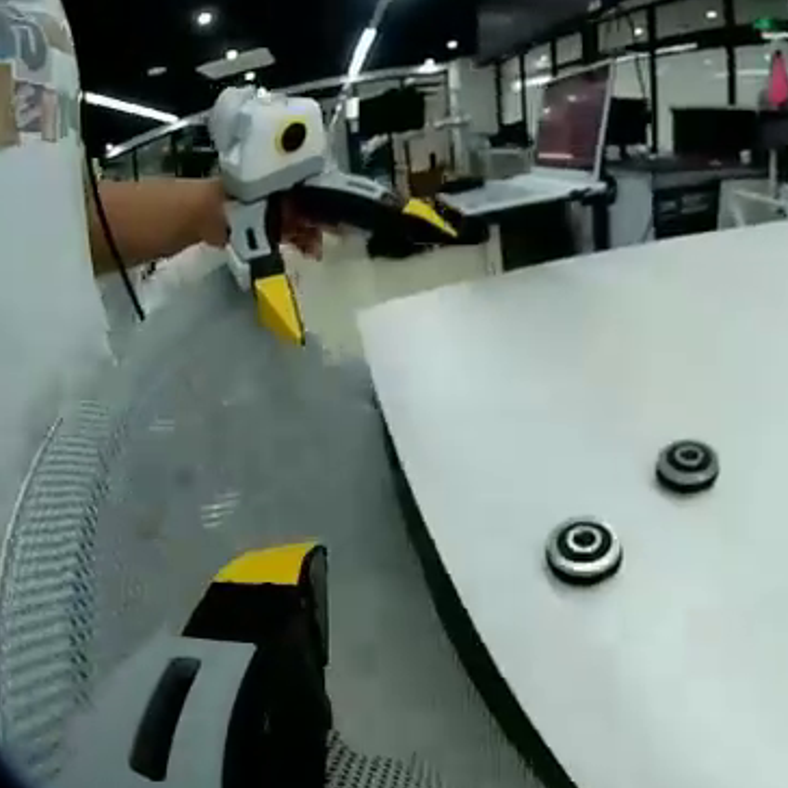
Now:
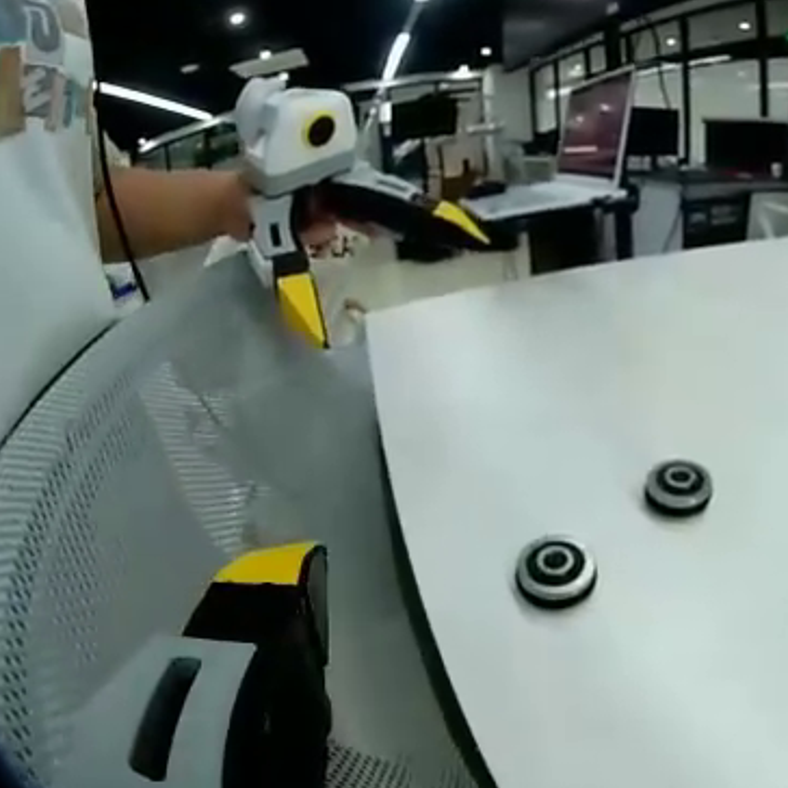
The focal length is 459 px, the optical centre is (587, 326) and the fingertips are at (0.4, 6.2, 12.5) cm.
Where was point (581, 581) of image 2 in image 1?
[609, 558]
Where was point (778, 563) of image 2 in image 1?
[785, 536]
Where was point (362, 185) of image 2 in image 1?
[333, 187]
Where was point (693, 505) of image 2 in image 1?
[702, 481]
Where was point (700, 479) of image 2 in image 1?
[707, 457]
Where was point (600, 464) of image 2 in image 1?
[609, 447]
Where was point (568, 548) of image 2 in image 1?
[595, 528]
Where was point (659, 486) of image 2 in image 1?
[669, 464]
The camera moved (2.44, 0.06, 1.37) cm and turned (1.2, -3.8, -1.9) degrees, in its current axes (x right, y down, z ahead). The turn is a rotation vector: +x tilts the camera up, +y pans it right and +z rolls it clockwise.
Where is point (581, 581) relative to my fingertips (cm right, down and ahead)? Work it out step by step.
Same point in image 1: (609, 558)
Lens distortion: noticeable, but triangulation still works here
With the camera's turn undone = (609, 558) rotated by (-1.2, 3.8, 1.9) degrees = (632, 572)
Parallax in x = 632 - 581 = 51 px
Pixels from centre = 632 - 587 = 45 px
Depth = (focal length * move right - pixels from centre * move ahead) / parallax = (459 * 2.44 - 45 * 1.37) / 51 = (1119.96 - 61.65) / 51 = 1058.31 / 51 = 20.8 cm
Right of the camera: about -0.3 cm
Down from the camera: about 13.0 cm
Offset = (right, down, depth) - fingertips = (-0.3, 13.0, 20.8) - (0.4, 6.2, 12.5) = (-0.7, 6.8, 8.3) cm
Between the fingers? no
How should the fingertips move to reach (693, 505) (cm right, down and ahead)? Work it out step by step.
Same point in image 1: (702, 481)
Lens distortion: small
With the camera's turn undone = (702, 481) rotated by (-1.2, 3.8, 1.9) degrees = (730, 499)
Parallax in x = 730 - 693 = 37 px
Pixels from centre = 730 - 587 = 143 px
Depth = (focal length * move right - pixels from centre * move ahead) / parallax = (459 * 2.44 - 143 * 1.37) / 37 = (1119.96 - 195.91) / 37 = 924.05 / 37 = 25.0 cm
Right of the camera: about 6.2 cm
Down from the camera: about 10.5 cm
Offset = (right, down, depth) - fingertips = (6.2, 10.5, 25.0) - (0.4, 6.2, 12.5) = (5.8, 4.3, 12.5) cm
Between the fingers? no
